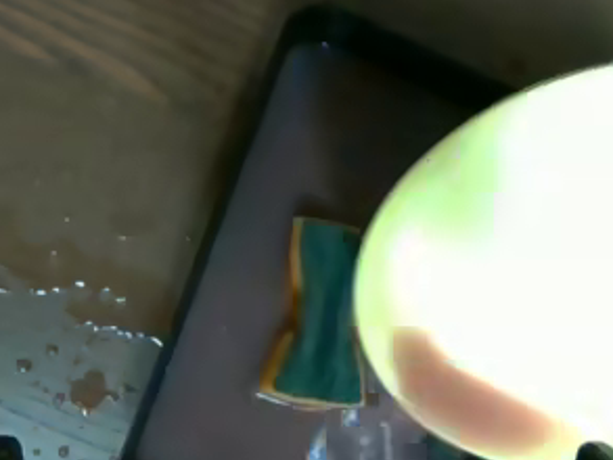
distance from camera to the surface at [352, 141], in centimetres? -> 38.2 cm
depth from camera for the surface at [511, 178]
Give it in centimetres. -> 21.3 cm
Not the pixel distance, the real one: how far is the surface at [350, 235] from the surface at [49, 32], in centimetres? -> 19.1 cm
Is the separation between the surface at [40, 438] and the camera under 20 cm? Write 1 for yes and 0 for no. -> 0
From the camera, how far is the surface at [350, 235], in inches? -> 13.8 in
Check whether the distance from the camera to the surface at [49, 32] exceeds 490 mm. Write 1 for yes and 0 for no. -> 0
